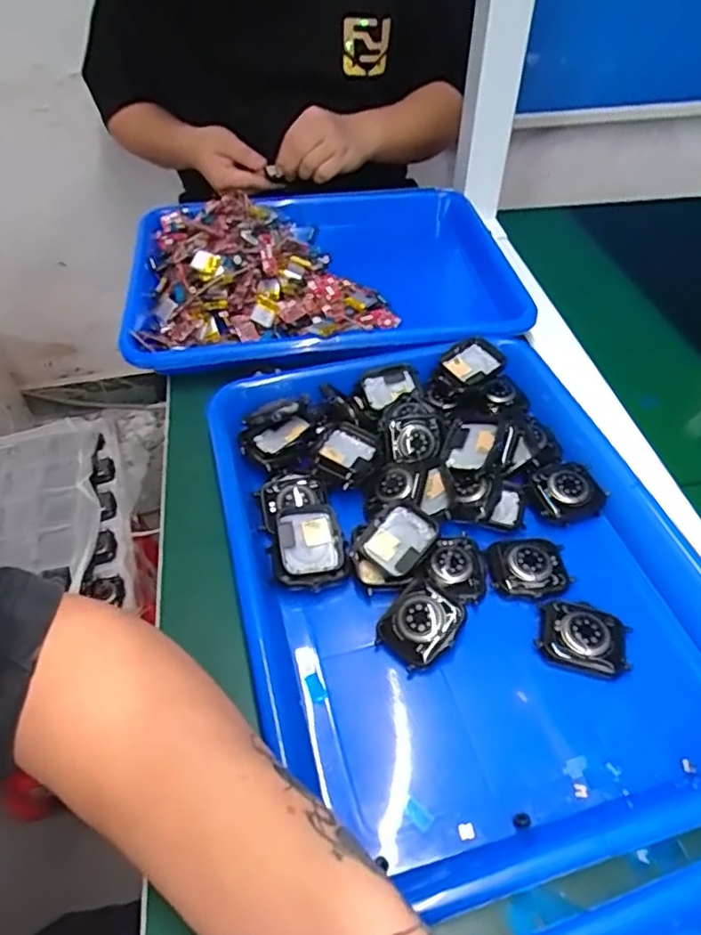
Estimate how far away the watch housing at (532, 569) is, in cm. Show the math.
Edges: (487, 569), (566, 569)
Real size ≈ 4.6 cm
Size in pixels = 566 − 487 = 79 px
Focal length ≈ 600 px
Distance = focal length × real size / size in pixels = 600 × 4.6 / 79 = 34.9 cm
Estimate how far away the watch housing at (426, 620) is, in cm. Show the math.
Edges: (446, 595), (394, 656)
Real size ≈ 4.3 cm
Size in pixels = √((446 − 394)² + (656 − 595)²) = 80 px
Distance = focal length × real size / size in pixels = 600 × 4.3 / 80 = 32.2 cm
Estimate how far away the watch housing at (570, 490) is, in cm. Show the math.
Edges: (526, 495), (606, 495)
Real size ≈ 5.1 cm
Size in pixels = 606 − 526 = 80 px
Distance = focal length × real size / size in pixels = 600 × 5.1 / 80 = 38.2 cm
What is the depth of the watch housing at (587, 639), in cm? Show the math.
Edges: (536, 639), (626, 639)
Real size ≈ 4.8 cm
Size in pixels = 626 − 536 = 90 px
Distance = focal length × real size / size in pixels = 600 × 4.8 / 90 = 32.0 cm
